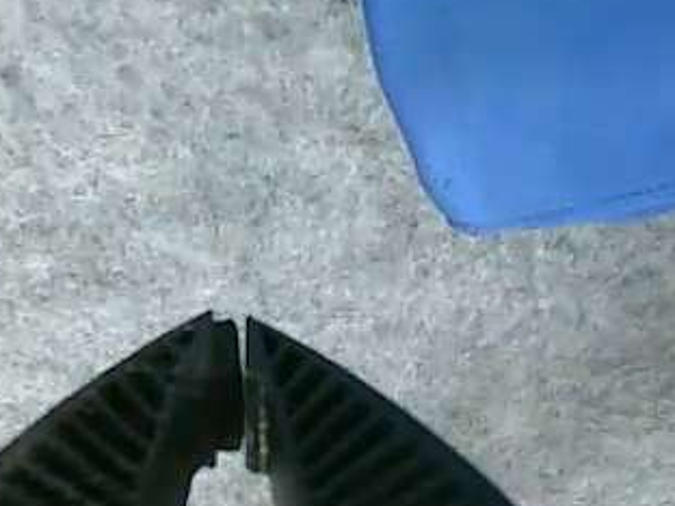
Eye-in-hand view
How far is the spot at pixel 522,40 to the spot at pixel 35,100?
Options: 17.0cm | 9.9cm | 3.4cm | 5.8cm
9.9cm
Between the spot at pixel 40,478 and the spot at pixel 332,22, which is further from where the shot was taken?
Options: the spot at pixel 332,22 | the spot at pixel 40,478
the spot at pixel 332,22
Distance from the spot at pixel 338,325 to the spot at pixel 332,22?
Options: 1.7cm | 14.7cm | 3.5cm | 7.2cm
7.2cm
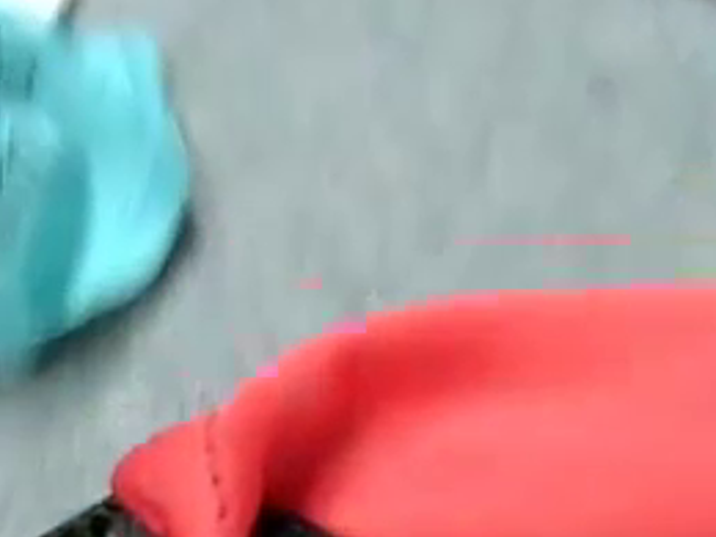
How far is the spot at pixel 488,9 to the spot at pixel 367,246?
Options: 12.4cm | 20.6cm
12.4cm
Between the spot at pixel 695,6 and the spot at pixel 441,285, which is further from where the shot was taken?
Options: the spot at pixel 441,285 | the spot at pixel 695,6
the spot at pixel 695,6
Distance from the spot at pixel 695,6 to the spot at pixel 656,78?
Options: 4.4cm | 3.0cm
4.4cm
